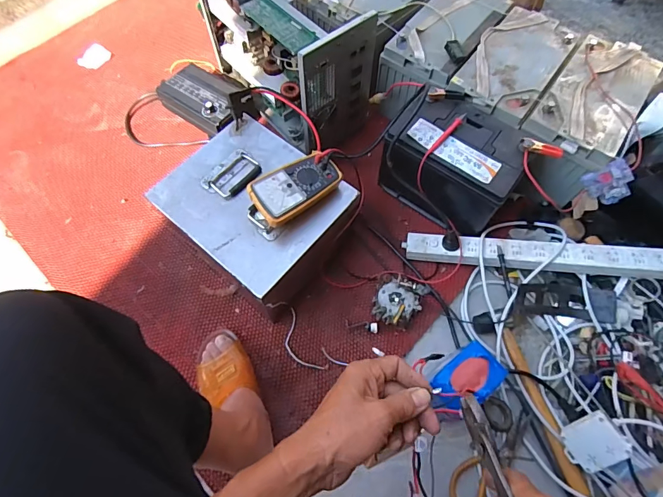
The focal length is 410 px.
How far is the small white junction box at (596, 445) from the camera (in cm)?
66.5
